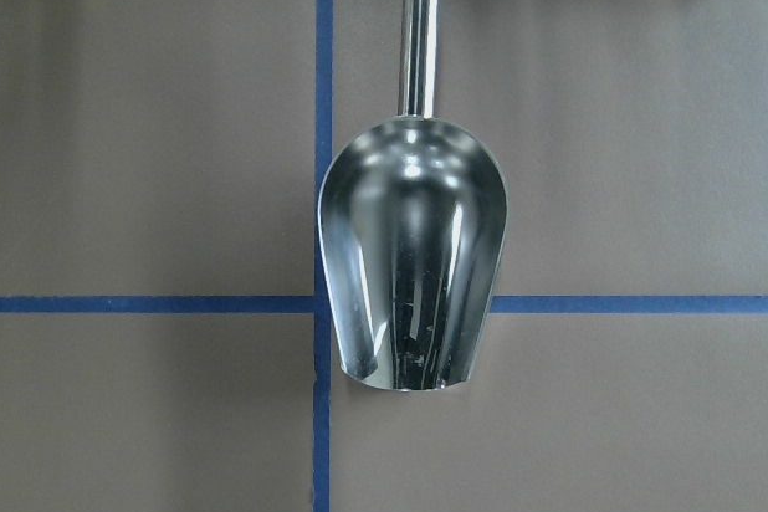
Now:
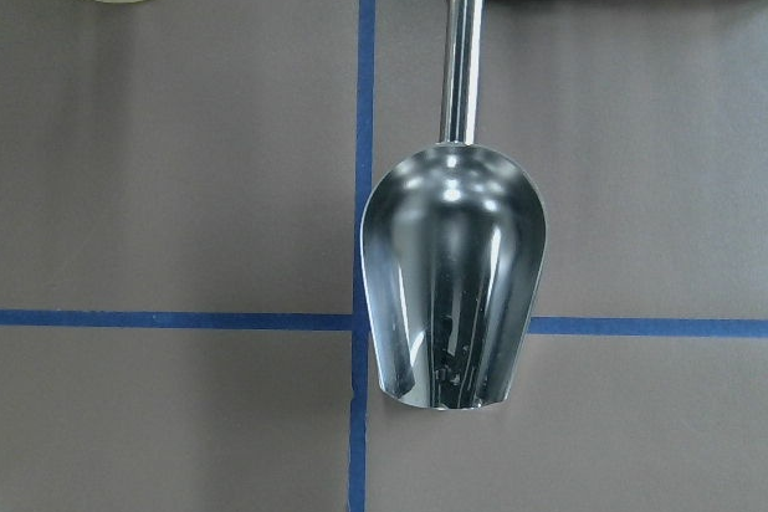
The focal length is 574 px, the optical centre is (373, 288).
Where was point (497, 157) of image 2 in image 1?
[456, 131]
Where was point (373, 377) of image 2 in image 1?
[335, 359]
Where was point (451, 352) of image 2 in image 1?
[414, 332]
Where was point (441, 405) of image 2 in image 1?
[405, 387]
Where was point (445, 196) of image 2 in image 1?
[405, 173]
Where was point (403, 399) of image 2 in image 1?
[366, 381]
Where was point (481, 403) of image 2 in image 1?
[445, 383]
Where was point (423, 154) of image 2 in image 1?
[381, 128]
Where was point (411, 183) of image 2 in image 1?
[371, 159]
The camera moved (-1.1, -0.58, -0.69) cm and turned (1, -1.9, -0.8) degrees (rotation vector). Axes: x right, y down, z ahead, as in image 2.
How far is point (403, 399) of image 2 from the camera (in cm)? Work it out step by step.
Same point in image 1: (366, 381)
Lens distortion: small
Without the rotation = (366, 381) rotated by (-1, 1.9, 0.8) degrees = (384, 391)
Shift in x = 384 - 403 = -19 px
Pixels from centre = 384 - 373 = 11 px
Depth = (focal length * move right - pixels from centre * move ahead) / shift = (574 * (-1.1) - 11 * (-0.69)) / (-19) = (-631.4 - (-7.59)) / (-19) = -623.81 / (-19) = 32.8 cm
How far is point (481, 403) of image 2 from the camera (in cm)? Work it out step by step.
Same point in image 1: (445, 383)
Lens distortion: small
Without the rotation = (445, 383) rotated by (-1, 1.9, 0.8) degrees = (463, 395)
Shift in x = 463 - 481 = -18 px
Pixels from centre = 463 - 373 = 90 px
Depth = (focal length * move right - pixels from centre * move ahead) / shift = (574 * (-1.1) - 90 * (-0.69)) / (-18) = (-631.4 - (-62.1)) / (-18) = -569.3 / (-18) = 31.6 cm
